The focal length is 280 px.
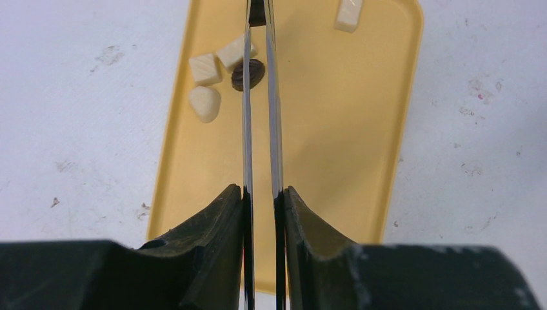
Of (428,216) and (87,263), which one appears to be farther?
(428,216)

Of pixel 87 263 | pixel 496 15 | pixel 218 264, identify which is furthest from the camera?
pixel 496 15

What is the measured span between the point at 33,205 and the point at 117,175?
93mm

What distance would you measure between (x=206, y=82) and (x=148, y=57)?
2.77 inches

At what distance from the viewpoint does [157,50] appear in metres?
0.28

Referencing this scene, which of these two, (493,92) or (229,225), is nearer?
(229,225)

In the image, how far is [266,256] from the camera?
27.4 cm

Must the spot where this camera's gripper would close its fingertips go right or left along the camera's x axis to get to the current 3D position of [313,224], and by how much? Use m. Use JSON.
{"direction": "right", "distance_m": 0.018}

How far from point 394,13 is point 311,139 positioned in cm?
14.5

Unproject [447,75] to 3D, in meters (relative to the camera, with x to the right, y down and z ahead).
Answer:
(0.172, -0.081, 0.270)

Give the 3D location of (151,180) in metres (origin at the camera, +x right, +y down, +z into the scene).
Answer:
(-0.120, 0.022, 0.279)

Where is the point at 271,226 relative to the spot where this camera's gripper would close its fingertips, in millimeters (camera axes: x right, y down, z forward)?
(4, 49, 124)

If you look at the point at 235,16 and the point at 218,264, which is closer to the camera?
the point at 218,264

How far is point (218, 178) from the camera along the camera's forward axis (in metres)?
0.28

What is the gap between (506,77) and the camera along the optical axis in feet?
0.88

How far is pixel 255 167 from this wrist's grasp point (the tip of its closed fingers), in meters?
0.12

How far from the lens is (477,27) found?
269mm

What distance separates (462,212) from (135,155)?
329 millimetres

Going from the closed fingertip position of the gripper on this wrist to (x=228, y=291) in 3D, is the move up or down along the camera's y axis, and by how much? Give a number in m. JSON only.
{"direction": "down", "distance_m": 0.031}

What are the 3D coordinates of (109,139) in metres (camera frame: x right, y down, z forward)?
(-0.164, -0.020, 0.280)

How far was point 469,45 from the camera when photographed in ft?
0.88

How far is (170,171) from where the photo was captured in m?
0.28

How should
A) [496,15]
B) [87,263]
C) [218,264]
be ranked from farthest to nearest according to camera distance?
[496,15], [218,264], [87,263]

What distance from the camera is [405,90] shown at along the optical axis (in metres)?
0.27

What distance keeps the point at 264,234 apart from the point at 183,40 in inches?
7.94

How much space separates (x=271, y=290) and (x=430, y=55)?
10.90 inches

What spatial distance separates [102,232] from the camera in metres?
0.28
